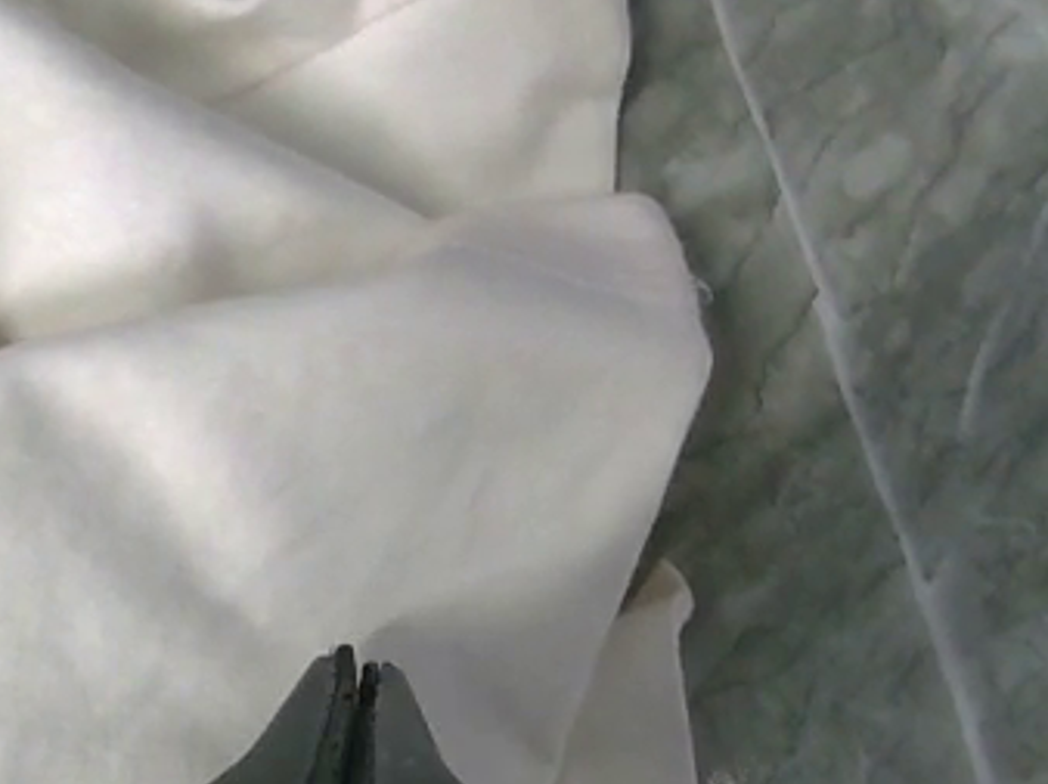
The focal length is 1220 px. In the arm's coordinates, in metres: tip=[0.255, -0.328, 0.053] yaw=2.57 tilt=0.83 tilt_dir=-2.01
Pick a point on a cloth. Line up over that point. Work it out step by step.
Cloth: at (26, 289)
Going straight down, the gripper lands at: (410, 645)
Offset right in the picture ≈ -0.044 m
Offset up in the picture ≈ 0.050 m
Picture right, in the arm's axes = (cos(yaw), sin(yaw)) = (cos(2.57), sin(2.57)) = (-0.841, 0.541)
Picture up, in the arm's axes = (-sin(yaw), cos(yaw)) = (-0.541, -0.841)
Move = offset right × picture right + offset up × picture up = -0.044 × (-0.841, 0.541) + 0.050 × (-0.541, -0.841) = (0.010, -0.066) m
New position = tip + move = (0.255, -0.328) + (0.010, -0.066) = (0.265, -0.394) m
Length of the move = √(0.010² + (-0.066)²) = 0.067 m
Already lined up (within 0.02 m)? 0.067 ≥ 0.02, so no
